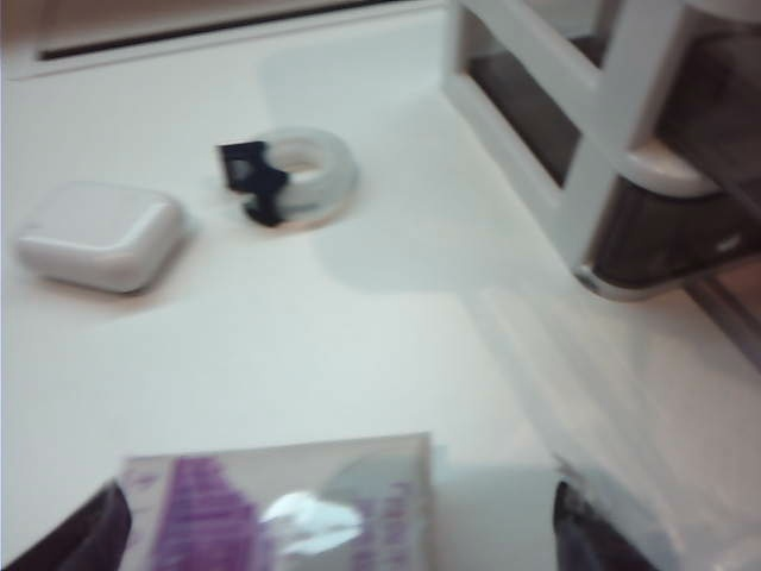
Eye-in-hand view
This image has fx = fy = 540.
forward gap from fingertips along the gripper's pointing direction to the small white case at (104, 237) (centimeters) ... 11
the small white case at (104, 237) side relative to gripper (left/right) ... left
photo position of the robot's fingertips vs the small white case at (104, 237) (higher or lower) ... lower
